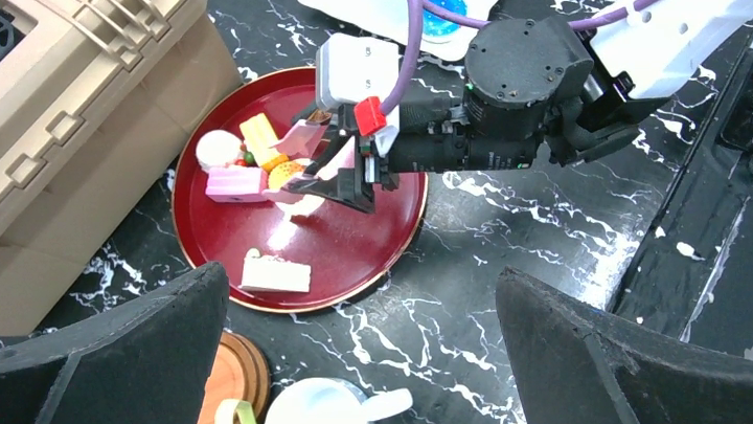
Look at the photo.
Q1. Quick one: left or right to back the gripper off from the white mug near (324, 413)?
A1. right

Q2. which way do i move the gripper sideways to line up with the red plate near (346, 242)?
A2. left

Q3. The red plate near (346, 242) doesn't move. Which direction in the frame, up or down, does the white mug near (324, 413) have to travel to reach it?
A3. up

